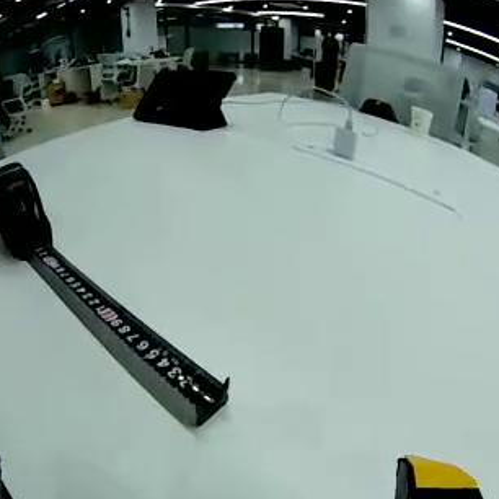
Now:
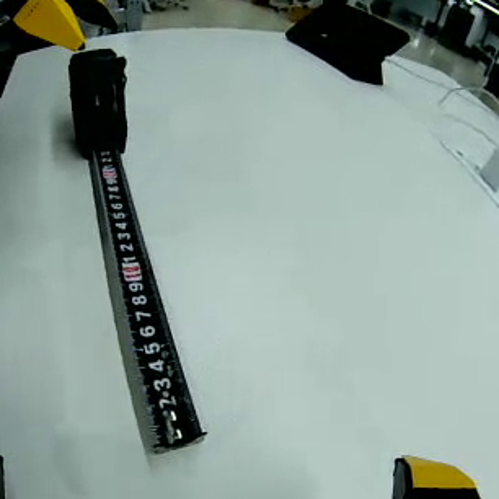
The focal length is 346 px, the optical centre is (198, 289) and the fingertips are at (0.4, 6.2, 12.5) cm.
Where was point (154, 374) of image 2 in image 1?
[164, 369]
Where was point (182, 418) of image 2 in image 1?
[205, 386]
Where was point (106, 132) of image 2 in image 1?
[33, 234]
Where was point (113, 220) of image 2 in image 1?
[73, 289]
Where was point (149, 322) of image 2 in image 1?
[140, 339]
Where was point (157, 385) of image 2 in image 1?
[171, 375]
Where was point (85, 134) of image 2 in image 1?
[14, 241]
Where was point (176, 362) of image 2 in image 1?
[177, 353]
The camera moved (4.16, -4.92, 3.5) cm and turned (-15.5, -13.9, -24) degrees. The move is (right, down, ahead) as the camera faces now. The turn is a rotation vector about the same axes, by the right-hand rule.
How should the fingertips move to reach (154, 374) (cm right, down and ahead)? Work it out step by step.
Match in image 1: (164, 369)
Lens distortion: small
With the camera's turn undone = (164, 369) rotated by (15.5, 13.9, 24) degrees = (237, 273)
Shift in y = 273 - 374 = -101 px
Pixels from centre = 273 - 289 = -16 px
Depth = (focal length * move down - pixels from centre * move ahead) / shift = (346 * (-4.92) - (-16) * 3.5) / (-101) = (-1702.32 - (-56)) / (-101) = -1646.32 / (-101) = 16.3 cm
Right of the camera = (x - centre x) * depth / focal length = (154 - 198) * 16.3 / 346 = -2.1 cm
Down from the camera = (y - centre y) * depth / focal length = (374 - 289) * 16.3 / 346 = 4.0 cm
Offset = (right, down, depth) - fingertips = (-2.1, 4.0, 16.3) - (0.4, 6.2, 12.5) = (-2.5, -2.2, 3.8) cm
Would the fingertips close on that exact spot? no
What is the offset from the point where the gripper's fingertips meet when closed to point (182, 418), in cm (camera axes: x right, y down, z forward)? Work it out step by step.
Match in image 1: (205, 386)
Lens distortion: small
With the camera's turn undone = (205, 386) rotated by (15.5, 13.9, 24) degrees = (266, 305)
Shift in y = 305 - 418 = -113 px
Pixels from centre = 305 - 289 = 16 px
Depth = (focal length * move down - pixels from centre * move ahead) / shift = (346 * (-4.92) - 16 * 3.5) / (-113) = (-1702.32 - 56) / (-113) = -1758.32 / (-113) = 15.6 cm
Right of the camera ≈ -0.8 cm
Down from the camera ≈ 6.1 cm
Offset = (right, down, depth) - fingertips = (-0.8, 6.1, 15.6) - (0.4, 6.2, 12.5) = (-1.2, -0.1, 3.1) cm
Would the fingertips close on that exact spot? no
